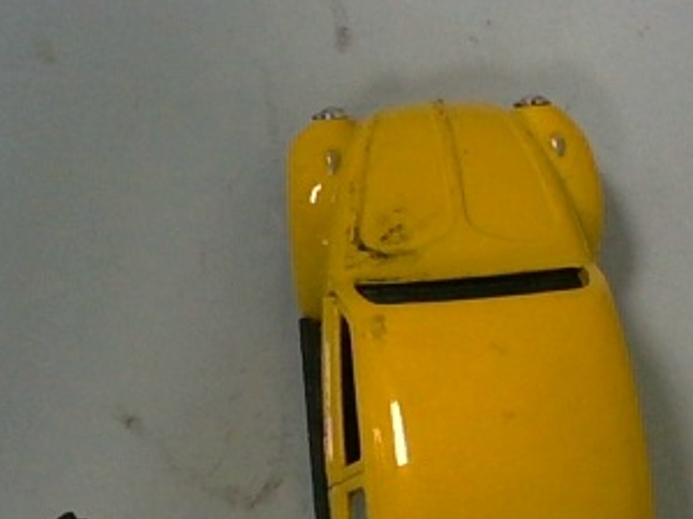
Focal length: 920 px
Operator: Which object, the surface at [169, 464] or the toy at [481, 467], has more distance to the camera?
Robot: the surface at [169, 464]
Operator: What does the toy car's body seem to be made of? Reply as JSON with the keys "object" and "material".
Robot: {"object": "toy car", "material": "painted metal or hard plastic"}
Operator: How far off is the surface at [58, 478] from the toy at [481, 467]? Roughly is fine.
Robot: about 0.07m
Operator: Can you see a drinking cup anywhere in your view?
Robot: No, there is no drinking cup in view.
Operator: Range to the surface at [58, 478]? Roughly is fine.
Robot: about 0.14m
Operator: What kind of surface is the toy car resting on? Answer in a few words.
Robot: On a smudged grey surface
